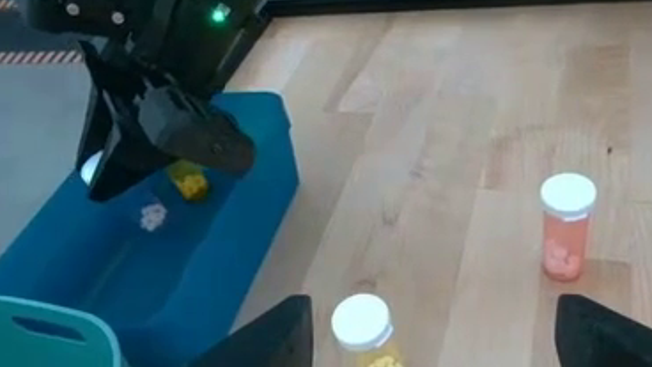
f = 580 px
Operator: How far does the TCP still need to travel forward to reach the level of the slim pink-pill bottle? Tell me briefly.
Robot: 174 mm from the fingertips.
Operator: depth from camera for the blue bin @ (174, 318)
Tell me briefly.
Robot: 286 mm.
Operator: Is the target, the slim pink-pill bottle, left or right of where the fingers are? Tell me briefly.
Robot: Confirmed: right.
Operator: How far must I translate sideways so my jaws align with the blue bin @ (174, 318)? Tell me briefly.
Robot: Maybe 116 mm to the left.
